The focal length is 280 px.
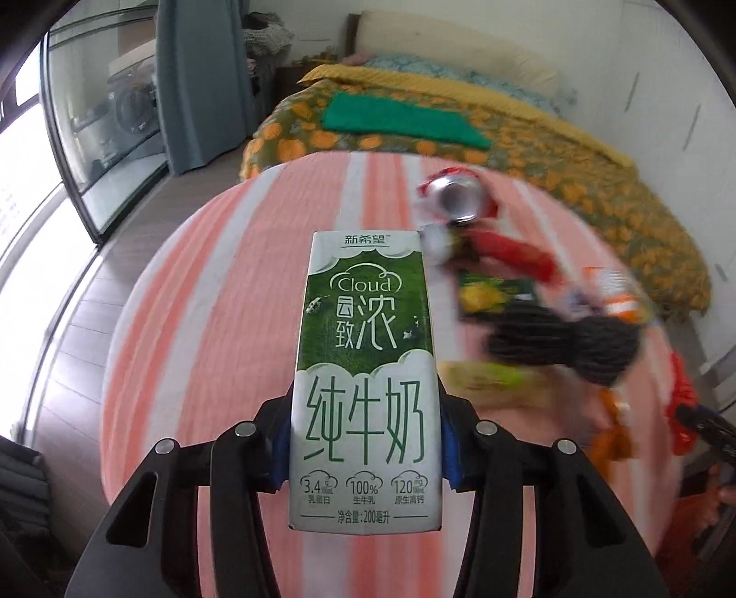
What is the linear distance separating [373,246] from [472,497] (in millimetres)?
158

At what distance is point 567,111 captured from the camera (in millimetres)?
1588

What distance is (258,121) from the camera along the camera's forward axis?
1.523 meters

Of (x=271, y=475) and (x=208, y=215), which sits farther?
(x=208, y=215)

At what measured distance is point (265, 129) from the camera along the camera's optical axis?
1.317ft

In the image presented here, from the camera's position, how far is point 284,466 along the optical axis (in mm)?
75

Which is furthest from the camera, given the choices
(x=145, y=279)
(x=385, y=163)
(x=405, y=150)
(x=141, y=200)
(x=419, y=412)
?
(x=141, y=200)

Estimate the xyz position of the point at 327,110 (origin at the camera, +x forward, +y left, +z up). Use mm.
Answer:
(464, 80, 401)

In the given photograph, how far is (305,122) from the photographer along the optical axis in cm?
42.5

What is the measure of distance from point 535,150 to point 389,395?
2.576 feet

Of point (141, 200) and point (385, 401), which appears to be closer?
point (385, 401)

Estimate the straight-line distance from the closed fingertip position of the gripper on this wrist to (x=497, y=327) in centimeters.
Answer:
10.3

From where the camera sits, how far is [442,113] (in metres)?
0.584

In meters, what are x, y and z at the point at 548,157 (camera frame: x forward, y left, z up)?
(0.554, -0.481, 0.402)

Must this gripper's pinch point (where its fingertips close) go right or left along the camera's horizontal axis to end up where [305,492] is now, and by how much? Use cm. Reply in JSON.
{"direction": "left", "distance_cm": 1.9}

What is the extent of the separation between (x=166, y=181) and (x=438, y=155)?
160.1 cm

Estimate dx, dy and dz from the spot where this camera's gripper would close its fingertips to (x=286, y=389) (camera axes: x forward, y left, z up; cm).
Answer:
(4.0, 5.1, -1.7)

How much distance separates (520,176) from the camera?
17.20 inches

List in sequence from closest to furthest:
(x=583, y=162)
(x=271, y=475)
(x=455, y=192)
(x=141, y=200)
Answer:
1. (x=271, y=475)
2. (x=455, y=192)
3. (x=583, y=162)
4. (x=141, y=200)

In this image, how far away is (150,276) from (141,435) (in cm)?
15.3

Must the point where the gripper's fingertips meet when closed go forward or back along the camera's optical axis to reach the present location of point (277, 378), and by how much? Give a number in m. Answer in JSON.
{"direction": "forward", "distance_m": 0.043}

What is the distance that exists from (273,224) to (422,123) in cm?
44.3

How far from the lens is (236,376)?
17.1cm

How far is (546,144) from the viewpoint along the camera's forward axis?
64.3cm

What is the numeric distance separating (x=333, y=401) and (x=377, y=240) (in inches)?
2.91

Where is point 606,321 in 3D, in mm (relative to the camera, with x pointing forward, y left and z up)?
(146, -170, -9)

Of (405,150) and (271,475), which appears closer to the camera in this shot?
(271,475)
